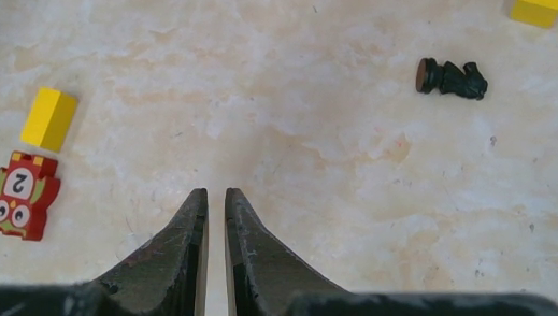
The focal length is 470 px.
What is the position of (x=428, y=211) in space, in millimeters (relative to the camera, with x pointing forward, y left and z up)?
(310, -94, -33)

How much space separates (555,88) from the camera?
309 millimetres

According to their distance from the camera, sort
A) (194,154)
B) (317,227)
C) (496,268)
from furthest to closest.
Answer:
(194,154) → (317,227) → (496,268)

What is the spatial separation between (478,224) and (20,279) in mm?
348

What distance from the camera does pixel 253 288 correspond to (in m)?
0.074

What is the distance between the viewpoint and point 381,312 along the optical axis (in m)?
0.034

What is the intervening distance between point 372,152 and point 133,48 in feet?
0.726

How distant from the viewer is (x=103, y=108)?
0.387 m

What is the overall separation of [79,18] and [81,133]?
0.116 metres

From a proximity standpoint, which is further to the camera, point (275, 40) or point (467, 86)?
point (275, 40)

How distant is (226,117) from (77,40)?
0.571 ft

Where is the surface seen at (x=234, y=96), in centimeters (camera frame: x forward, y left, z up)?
(36.0, 3.5, 4.8)

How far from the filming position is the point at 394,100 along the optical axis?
33.0 centimetres

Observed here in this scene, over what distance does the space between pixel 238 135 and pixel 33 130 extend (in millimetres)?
176

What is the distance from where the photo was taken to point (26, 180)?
368mm

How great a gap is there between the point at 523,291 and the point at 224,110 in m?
0.228

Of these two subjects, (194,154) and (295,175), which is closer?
(295,175)

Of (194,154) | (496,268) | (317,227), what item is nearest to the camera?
(496,268)

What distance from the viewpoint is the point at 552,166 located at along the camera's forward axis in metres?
0.300

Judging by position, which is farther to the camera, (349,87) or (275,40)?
(275,40)

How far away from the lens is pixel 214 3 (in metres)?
0.383

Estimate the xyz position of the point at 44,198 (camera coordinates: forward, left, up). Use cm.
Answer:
(36.8, 19.4, -3.4)

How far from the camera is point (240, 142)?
1.150 feet
